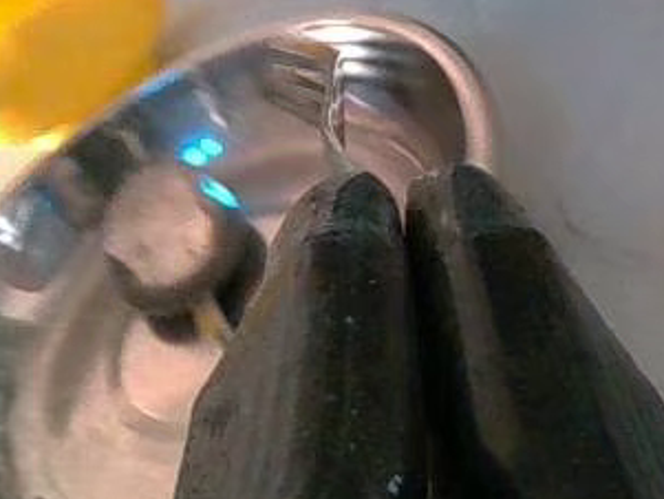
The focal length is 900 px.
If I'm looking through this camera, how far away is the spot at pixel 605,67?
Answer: about 8.4 in
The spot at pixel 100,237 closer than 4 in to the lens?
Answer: nope
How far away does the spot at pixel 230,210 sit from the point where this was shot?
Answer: about 9.2 in
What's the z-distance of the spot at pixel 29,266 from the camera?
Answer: about 9.8 in
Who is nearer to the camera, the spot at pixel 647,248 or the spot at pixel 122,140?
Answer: the spot at pixel 647,248
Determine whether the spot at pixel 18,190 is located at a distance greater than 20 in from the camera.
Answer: nope
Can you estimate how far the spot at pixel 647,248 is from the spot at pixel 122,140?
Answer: about 6.0 in
